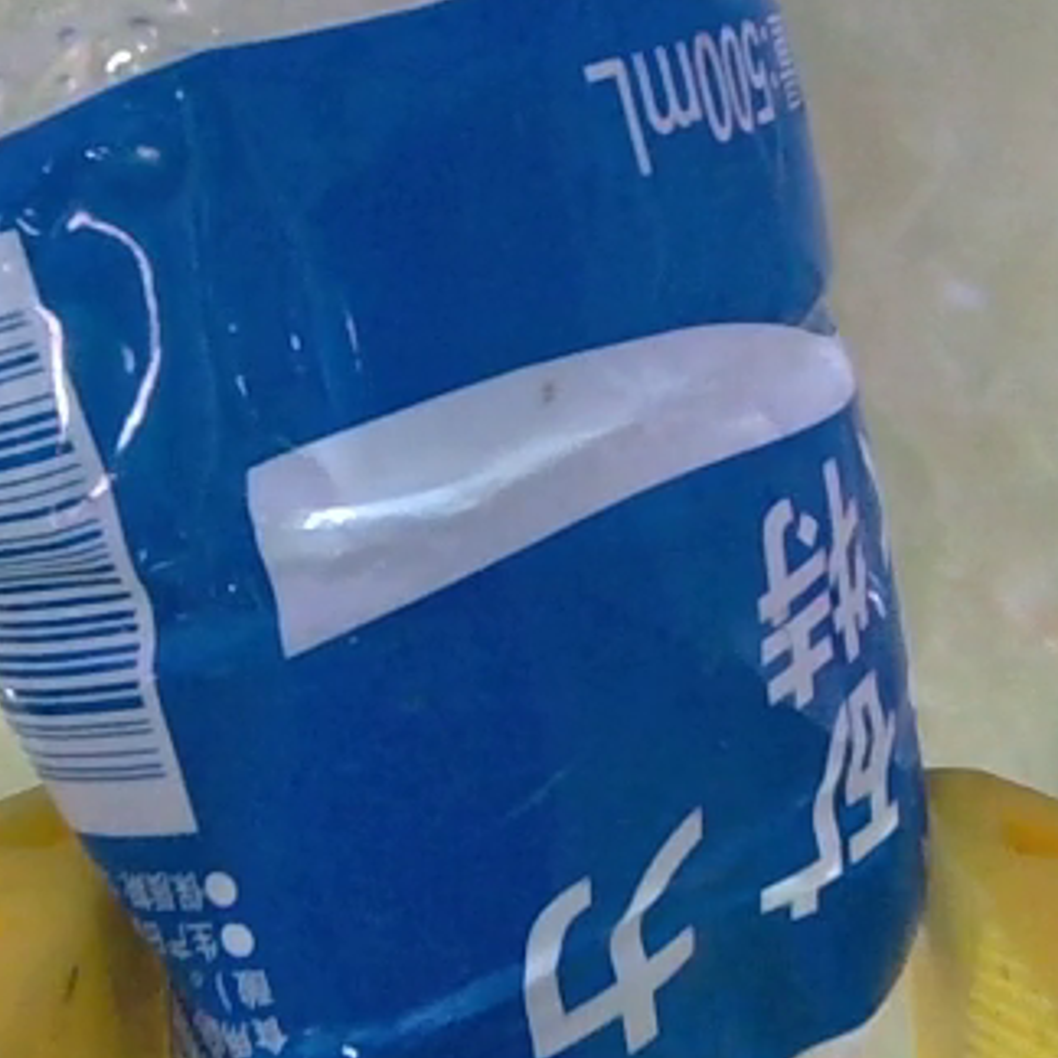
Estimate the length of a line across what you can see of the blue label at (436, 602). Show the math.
Physical span: about 5.3 cm
Opposite edges: (5, 709), (877, 493)
Span in the image = sqrt((877 - 5)^2 + (709 - 493)^2) = 898 px
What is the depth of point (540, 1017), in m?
0.068
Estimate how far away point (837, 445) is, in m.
0.079
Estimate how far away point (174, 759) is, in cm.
6.7
